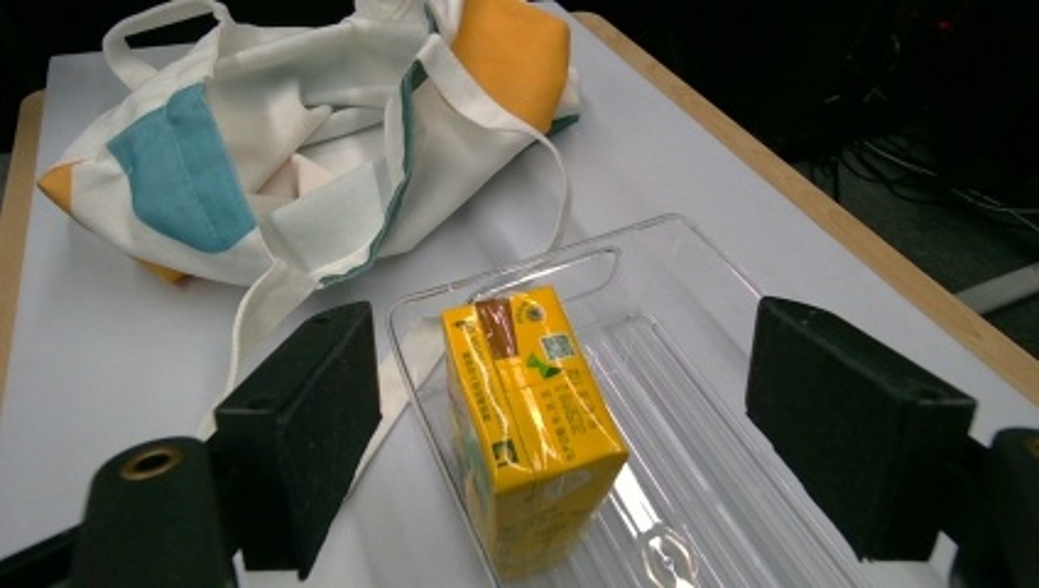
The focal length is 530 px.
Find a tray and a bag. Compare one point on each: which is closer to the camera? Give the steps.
Tray: pixel (704, 520), depth ≈ 24.9 cm
Bag: pixel (287, 153), depth ≈ 35.8 cm
Depths: 24.9 < 35.8
Closer to the camera: tray
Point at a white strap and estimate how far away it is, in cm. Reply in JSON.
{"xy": [131, 62], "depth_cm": 37.0}
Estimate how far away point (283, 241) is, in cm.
28.0
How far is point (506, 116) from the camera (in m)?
0.318
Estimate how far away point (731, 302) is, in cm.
33.9
